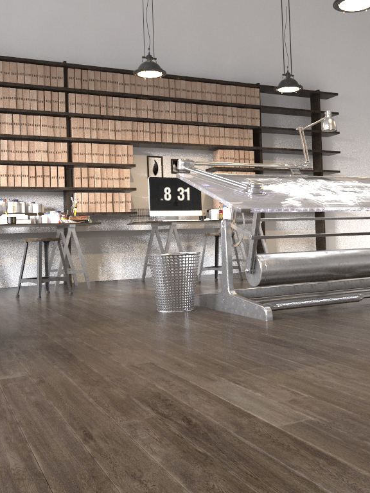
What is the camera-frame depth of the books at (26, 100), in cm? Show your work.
Edges: (26, 89), (26, 109)
Physical size across the line of sight ≈ 22.0 cm
Size in pixels = 109 − 89 = 20 px
Focal length ≈ 570 px
Depth = focal length × physical size / size in pixels = 570 × 22.0 / 20 = 627.0 cm
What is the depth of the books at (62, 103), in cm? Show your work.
Edges: (61, 92), (62, 112)
Physical size across the line of sight ≈ 22.3 cm
Size in pixels = √((62 − 61)² + (112 − 92)²) = 20 px
Depth = focal length × physical size / size in pixels = 570 × 22.3 / 20 = 635.5 cm
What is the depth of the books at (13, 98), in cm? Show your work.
Edges: (12, 87), (13, 108)
Physical size across the line of sight ≈ 22.1 cm
Size in pixels = √((13 − 12)² + (108 − 87)²) = 21 px
Depth = focal length × physical size / size in pixels = 570 × 22.1 / 21 = 599.9 cm
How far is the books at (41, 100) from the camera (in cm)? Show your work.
Edges: (40, 90), (40, 110)
Physical size across the line of sight ≈ 22.1 cm
Size in pixels = 110 − 90 = 20 px
Depth = focal length × physical size / size in pixels = 570 × 22.1 / 20 = 629.9 cm
